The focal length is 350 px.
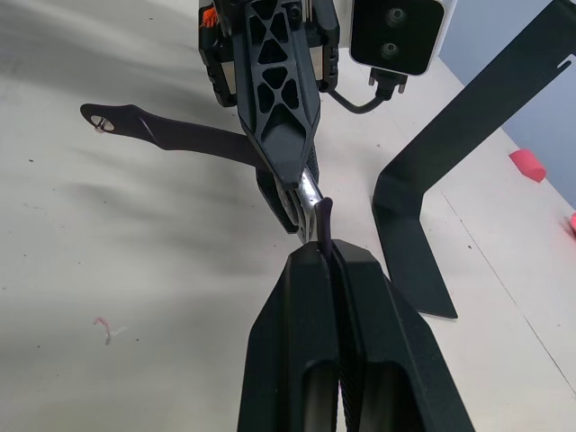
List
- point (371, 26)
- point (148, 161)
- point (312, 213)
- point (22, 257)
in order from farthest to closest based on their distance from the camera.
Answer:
point (148, 161) → point (371, 26) → point (22, 257) → point (312, 213)

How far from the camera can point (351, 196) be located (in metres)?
0.28

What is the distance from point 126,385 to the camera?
0.13 m

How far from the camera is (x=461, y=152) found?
26.6 cm

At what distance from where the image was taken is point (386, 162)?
0.35 m

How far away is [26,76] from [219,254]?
0.14m

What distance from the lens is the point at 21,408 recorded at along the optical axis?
10.9 cm

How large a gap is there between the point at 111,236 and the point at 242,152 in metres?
0.08

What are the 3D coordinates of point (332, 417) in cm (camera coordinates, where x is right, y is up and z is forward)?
(0.8, -3.5, 6.1)

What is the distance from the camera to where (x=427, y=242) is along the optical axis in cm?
29.2

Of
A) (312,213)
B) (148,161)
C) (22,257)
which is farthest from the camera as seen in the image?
(148,161)

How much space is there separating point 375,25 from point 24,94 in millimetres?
181

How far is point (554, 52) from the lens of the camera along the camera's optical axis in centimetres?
20.3

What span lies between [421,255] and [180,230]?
18.8cm

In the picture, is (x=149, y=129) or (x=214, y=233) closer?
(x=149, y=129)

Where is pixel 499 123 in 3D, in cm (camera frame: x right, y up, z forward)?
(14.7, 6.4, 24.3)

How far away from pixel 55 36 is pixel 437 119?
259mm

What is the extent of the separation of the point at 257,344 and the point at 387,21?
153 millimetres

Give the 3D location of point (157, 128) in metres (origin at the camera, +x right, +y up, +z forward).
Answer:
(-0.050, 0.034, 0.137)

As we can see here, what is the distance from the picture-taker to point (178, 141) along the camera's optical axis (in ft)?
0.45

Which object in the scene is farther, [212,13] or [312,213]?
[212,13]

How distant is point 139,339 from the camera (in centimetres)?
13.8

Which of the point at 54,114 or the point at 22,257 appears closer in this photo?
the point at 22,257
